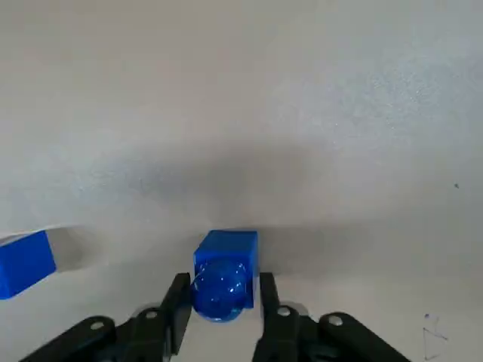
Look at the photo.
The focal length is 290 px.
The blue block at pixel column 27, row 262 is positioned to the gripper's left.
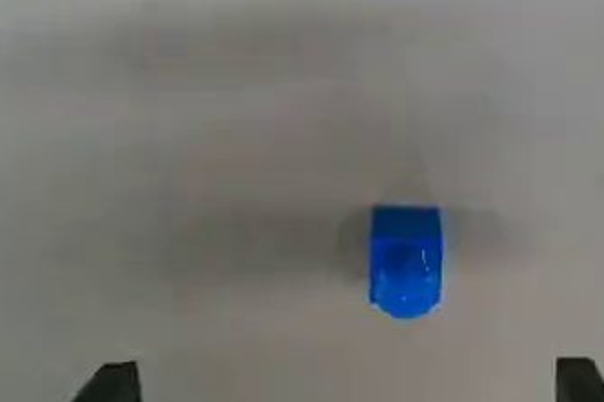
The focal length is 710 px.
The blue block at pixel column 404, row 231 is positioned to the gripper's right.
